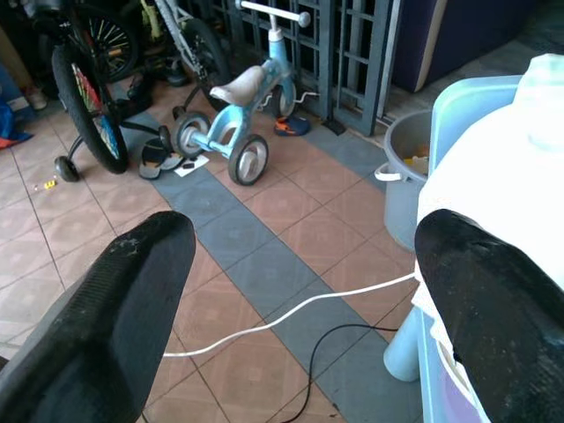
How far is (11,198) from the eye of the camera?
1.246 meters

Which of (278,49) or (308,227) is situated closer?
(308,227)

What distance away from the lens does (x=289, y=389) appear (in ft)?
2.573

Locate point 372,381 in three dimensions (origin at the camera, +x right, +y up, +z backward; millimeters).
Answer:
(194, -379, -785)

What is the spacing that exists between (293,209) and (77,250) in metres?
0.675

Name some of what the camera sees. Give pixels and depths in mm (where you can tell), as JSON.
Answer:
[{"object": "white cable", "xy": [291, 313]}, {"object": "grey bucket", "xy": [410, 189], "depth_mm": 837}]

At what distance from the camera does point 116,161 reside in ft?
3.870

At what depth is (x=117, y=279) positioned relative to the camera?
63mm

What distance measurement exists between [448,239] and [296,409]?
0.793 m

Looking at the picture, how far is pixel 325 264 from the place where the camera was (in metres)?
0.985

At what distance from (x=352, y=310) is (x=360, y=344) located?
0.281ft

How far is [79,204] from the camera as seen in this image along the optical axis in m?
1.206

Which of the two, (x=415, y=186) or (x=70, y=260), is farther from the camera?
(x=70, y=260)

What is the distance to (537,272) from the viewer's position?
0.064 m

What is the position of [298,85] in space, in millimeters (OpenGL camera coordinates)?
(52, 505, -1422)

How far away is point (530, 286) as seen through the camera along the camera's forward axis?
0.062 m

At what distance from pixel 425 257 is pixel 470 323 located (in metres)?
0.024
